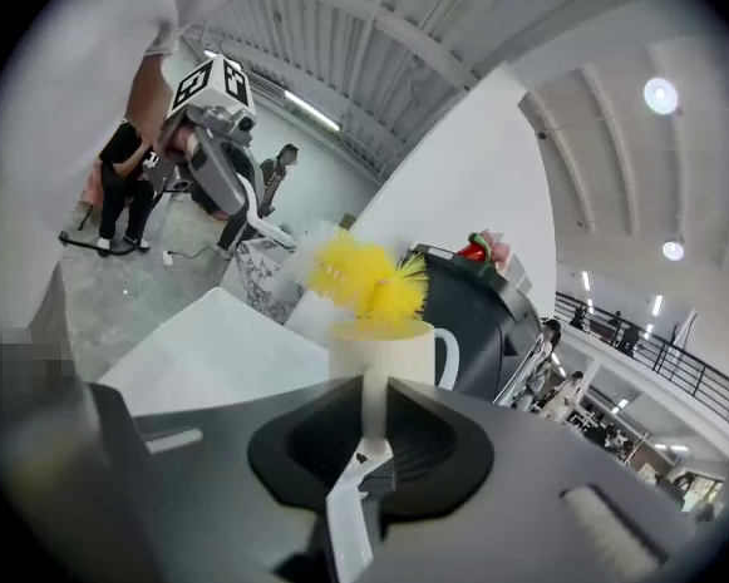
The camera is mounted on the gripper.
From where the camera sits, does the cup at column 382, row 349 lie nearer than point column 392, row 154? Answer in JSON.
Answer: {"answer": true}
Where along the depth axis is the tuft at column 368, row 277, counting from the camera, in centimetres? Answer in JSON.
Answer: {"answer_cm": 12.6}
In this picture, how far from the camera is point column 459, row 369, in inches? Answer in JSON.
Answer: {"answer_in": 18.0}
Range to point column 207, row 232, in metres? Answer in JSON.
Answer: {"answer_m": 2.447}
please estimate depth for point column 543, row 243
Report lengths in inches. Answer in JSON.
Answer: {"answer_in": 74.6}
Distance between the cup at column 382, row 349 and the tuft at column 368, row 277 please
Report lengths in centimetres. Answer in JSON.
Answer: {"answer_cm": 4.7}
